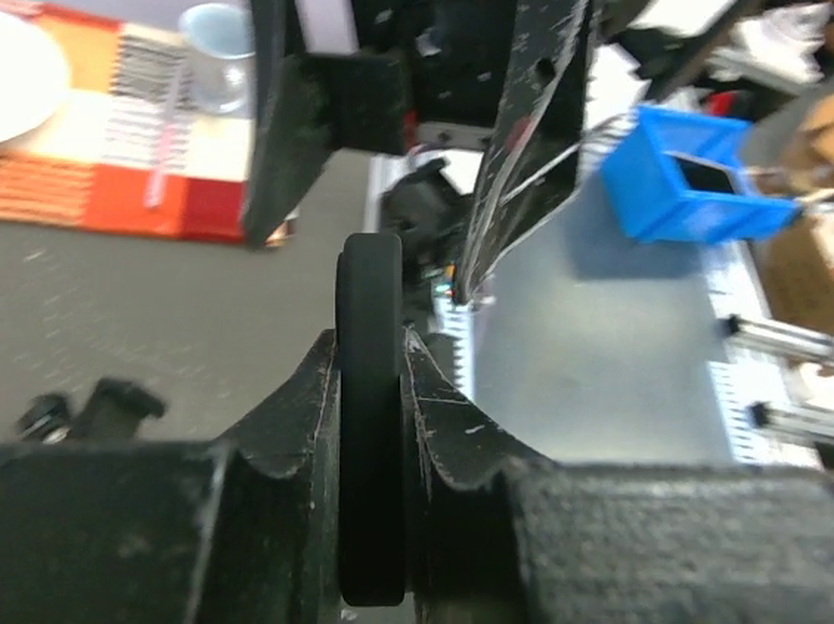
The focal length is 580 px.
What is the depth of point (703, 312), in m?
0.78
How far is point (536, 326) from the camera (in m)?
0.68
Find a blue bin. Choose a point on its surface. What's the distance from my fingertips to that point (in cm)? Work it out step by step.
Where the fingertips would meet: at (372, 345), depth ≈ 14.9 cm
Blue bin: at (678, 185), depth ≈ 71.5 cm
Ahead = object depth - fingertip depth = 71.5 - 14.9 = 56.6 cm
Right of the fingertips ≈ 38.5 cm
Down from the fingertips ≈ -12.6 cm
Total distance = √(ahead² + right² + down²) = √(56.6² + 38.5² + (-12.6)²) = 69.6 cm
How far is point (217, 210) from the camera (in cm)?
60.9
